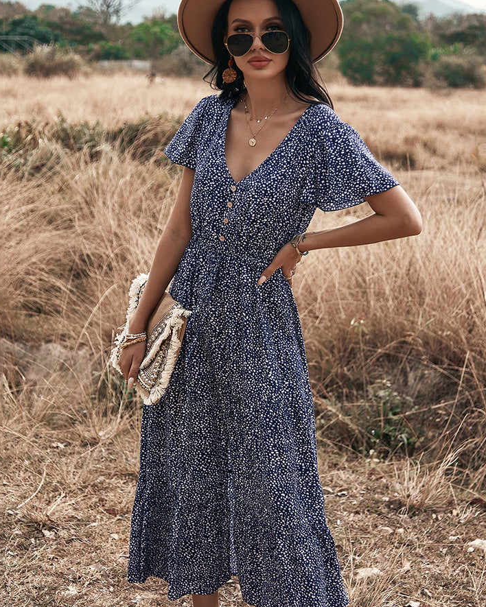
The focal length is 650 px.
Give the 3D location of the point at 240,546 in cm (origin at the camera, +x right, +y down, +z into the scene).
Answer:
(-1, 65, 173)

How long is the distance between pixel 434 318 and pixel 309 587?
1.94 m

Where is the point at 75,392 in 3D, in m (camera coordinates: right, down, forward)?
(-0.87, 0.46, 3.40)

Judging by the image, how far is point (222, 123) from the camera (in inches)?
66.7

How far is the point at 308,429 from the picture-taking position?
5.55 ft

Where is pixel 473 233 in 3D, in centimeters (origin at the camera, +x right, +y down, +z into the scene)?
(141, -43, 397)

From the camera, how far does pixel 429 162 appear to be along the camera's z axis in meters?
8.15

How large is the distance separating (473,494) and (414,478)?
0.27 m

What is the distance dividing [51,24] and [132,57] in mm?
4005

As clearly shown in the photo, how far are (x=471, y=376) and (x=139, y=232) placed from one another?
7.38 feet

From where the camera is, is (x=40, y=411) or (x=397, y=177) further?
(x=397, y=177)

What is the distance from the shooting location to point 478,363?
3.18 metres

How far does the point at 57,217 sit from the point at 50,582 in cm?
284

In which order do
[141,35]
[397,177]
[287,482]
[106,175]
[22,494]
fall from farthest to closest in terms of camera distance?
[141,35], [397,177], [106,175], [22,494], [287,482]

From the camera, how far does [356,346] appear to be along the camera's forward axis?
11.3 ft

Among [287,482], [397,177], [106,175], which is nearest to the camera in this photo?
[287,482]

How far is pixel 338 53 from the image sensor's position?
79.1 feet

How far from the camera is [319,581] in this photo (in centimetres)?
166

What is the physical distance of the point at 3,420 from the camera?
3140mm

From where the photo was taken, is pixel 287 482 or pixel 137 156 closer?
pixel 287 482

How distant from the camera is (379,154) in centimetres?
765

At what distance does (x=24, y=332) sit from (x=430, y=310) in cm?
228
